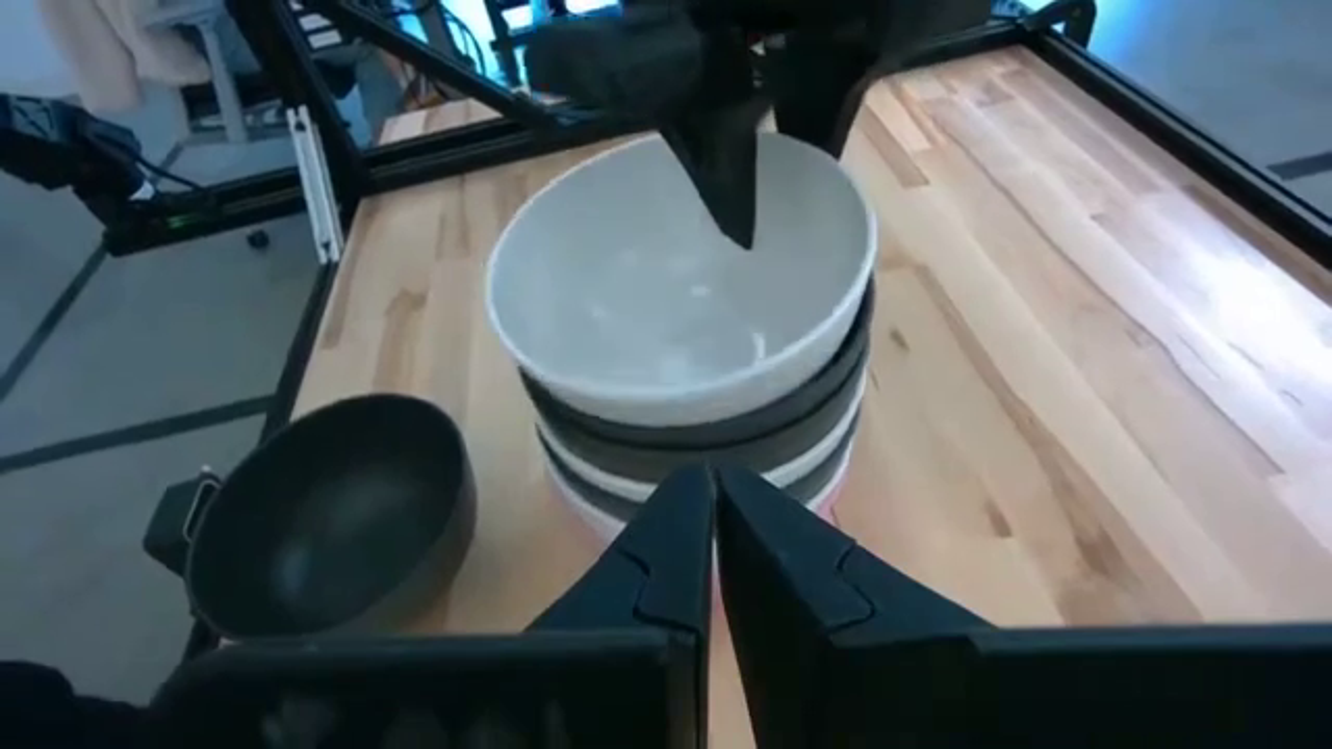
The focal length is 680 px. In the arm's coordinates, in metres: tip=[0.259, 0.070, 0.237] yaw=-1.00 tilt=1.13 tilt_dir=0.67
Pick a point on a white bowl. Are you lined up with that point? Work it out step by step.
White bowl: at (669, 325)
Spot straight below the gripper: below the picture
Offset right in the picture ≈ -0.033 m
Offset up in the picture ≈ 0.176 m
Picture right, in the arm's axes = (cos(yaw), sin(yaw)) = (cos(-1.00), sin(-1.00)) = (0.540, -0.841)
Picture up, in the arm's axes = (-sin(yaw), cos(yaw)) = (0.841, 0.540)
Move = offset right × picture right + offset up × picture up = -0.033 × (0.540, -0.841) + 0.176 × (0.841, 0.540) = (0.130, 0.123) m
Target = tip + move = (0.259, 0.070) + (0.130, 0.123) = (0.389, 0.193) m
Length of the move = √(0.130² + 0.123²) = 0.179 m
Lined up (within 0.02 m)? 0.179 ≥ 0.02, so no
